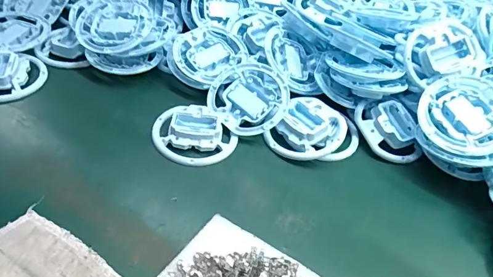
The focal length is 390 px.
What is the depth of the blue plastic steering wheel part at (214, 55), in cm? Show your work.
Edges: (181, 72), (233, 34)
Physical size ≈ 9.0 cm
Apparent size = sqrt((233 - 181)^2 + (72 - 34)^2) = 64 px
Distance = focal length * physical size / apparent size = 390 * 9.0 / 64 = 54.8 cm
